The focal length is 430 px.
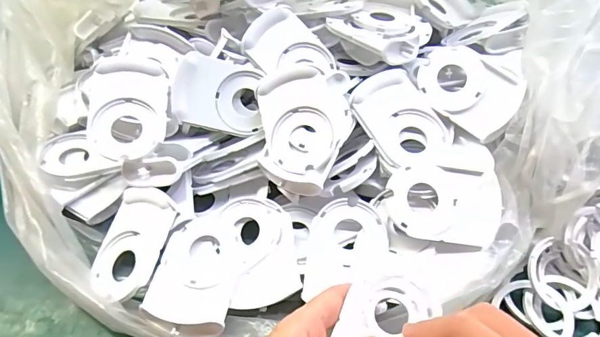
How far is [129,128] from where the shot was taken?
338mm

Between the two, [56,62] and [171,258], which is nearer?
[171,258]

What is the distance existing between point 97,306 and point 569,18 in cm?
40.8

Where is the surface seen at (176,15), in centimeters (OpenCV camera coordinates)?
(-12.8, -15.9, 44.2)

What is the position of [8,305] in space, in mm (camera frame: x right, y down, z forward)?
(-211, 99, 309)

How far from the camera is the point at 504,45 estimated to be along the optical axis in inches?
16.02

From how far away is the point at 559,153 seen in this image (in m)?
0.306

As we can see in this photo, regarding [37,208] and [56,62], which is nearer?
[37,208]

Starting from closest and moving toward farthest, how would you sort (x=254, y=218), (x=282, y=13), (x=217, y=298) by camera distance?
(x=217, y=298), (x=254, y=218), (x=282, y=13)

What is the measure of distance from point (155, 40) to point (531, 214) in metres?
0.340

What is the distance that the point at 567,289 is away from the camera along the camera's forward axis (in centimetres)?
31.8

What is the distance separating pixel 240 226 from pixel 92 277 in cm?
11.2

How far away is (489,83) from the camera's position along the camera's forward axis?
0.344 metres

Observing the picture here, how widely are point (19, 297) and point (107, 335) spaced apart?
7.5cm

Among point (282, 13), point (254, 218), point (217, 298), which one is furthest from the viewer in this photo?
point (282, 13)

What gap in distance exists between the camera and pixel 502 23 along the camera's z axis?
40.3 cm

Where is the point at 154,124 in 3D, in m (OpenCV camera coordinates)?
(-0.116, -0.035, 0.338)

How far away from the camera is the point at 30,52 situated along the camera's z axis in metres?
0.382

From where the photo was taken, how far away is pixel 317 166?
319 millimetres

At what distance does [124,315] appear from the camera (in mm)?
285

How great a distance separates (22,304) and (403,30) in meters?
0.372

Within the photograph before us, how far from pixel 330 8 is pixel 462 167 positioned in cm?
18.1

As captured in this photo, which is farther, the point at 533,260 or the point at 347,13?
the point at 347,13
